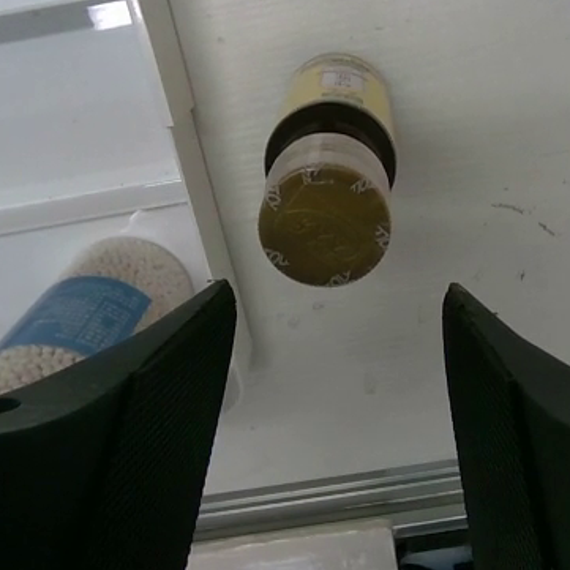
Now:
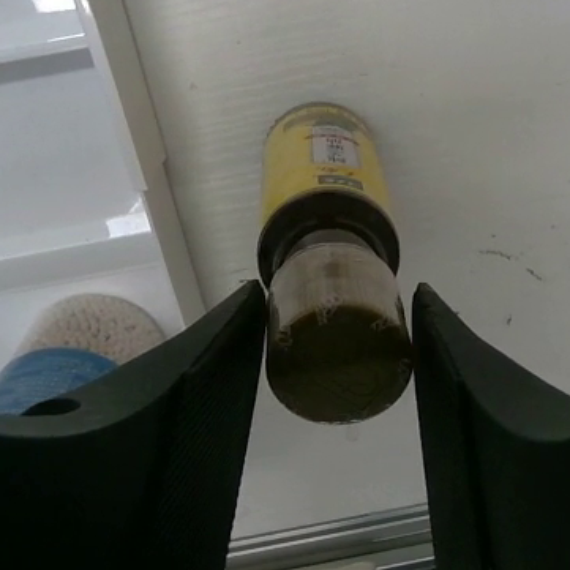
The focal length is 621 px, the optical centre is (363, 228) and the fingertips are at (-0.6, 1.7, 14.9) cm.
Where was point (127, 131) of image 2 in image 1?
[157, 76]
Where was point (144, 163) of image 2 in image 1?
[172, 106]
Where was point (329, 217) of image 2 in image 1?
[330, 122]
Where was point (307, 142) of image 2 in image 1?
[318, 76]
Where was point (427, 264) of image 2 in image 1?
[441, 217]
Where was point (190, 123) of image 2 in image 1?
[217, 75]
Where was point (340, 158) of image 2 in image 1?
[346, 84]
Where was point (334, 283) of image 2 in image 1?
[321, 153]
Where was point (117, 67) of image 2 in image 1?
[149, 16]
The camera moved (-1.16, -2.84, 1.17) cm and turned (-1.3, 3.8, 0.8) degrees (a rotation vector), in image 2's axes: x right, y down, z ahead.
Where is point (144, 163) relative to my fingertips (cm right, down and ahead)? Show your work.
Same point in image 1: (172, 106)
Lens distortion: small
Corrected for the turn = (172, 106) rotated by (1.3, -3.8, -0.8) degrees = (123, 91)
Shift in y = 91 − 163 = -72 px
Pixels from centre = 91 − 228 = -137 px
Depth = (focal length × move down − pixels from centre × move ahead) / shift = (621 × (-2.84) − (-137) × 1.17) / (-72) = (-1763.64 − (-160.29)) / (-72) = -1603.35 / (-72) = 22.3 cm
Right of the camera = (x − centre x) × depth / focal length = (144 − 363) × 22.3 / 621 = -7.9 cm
Down from the camera = (y − centre y) × depth / focal length = (163 − 228) × 22.3 / 621 = -2.3 cm
From the fingertips = (right, down, depth) − fingertips = (-7.9, -2.3, 22.3) − (-0.6, 1.7, 14.9) = (-7.3, -4.0, 7.4) cm
Would closing now pinch that exact spot? no
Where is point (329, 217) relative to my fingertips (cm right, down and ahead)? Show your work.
Same point in image 1: (330, 122)
Lens distortion: small
Corrected for the turn = (330, 122) rotated by (1.3, -3.8, -0.8) degrees = (287, 108)
Shift in y = 108 − 217 = -109 px
Pixels from centre = 108 − 228 = -120 px
Depth = (focal length × move down − pixels from centre × move ahead) / shift = (621 × (-2.84) − (-120) × 1.17) / (-109) = (-1763.64 − (-140.4)) / (-109) = -1623.24 / (-109) = 14.9 cm
Right of the camera = (x − centre x) × depth / focal length = (329 − 363) × 14.9 / 621 = -0.8 cm
Down from the camera = (y − centre y) × depth / focal length = (217 − 228) × 14.9 / 621 = -0.3 cm
From the fingertips = (right, down, depth) − fingertips = (-0.8, -0.3, 14.9) − (-0.6, 1.7, 14.9) = (-0.2, -2.0, 0.0) cm
Would closing now pinch that exact spot? maybe
